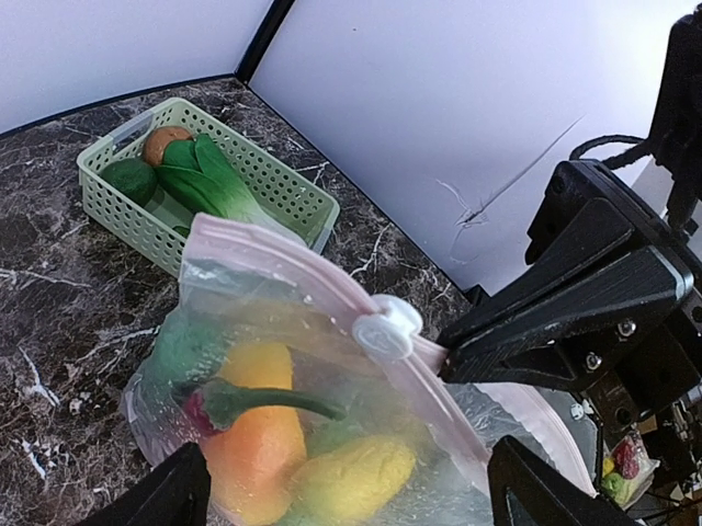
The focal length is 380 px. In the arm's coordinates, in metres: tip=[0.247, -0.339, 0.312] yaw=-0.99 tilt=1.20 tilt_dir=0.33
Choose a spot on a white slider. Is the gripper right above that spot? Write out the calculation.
White slider: pixel (386, 327)
Where the gripper would land: (176, 497)
Offset right in the image ≈ -0.007 m (measured in the arm's xy plane; from this camera angle, the point appears right of the landing spot)
Offset up in the image ≈ 0.027 m
Image right, in the arm's axes = (cos(yaw), sin(yaw)) = (cos(-0.99), sin(-0.99)) = (0.549, -0.836)
Image up, in the arm's axes = (-sin(yaw), cos(yaw)) = (0.836, 0.549)
Move = offset right * image right + offset up * image up = -0.007 * (0.549, -0.836) + 0.027 * (0.836, 0.549) = (0.019, 0.021) m
Goal = tip + move = (0.247, -0.339) + (0.019, 0.021) = (0.266, -0.318) m
Distance to move = sqrt(0.019^2 + 0.021^2) = 0.028 m
Lined up (within 0.02 m)? 0.028 >= 0.02, so no
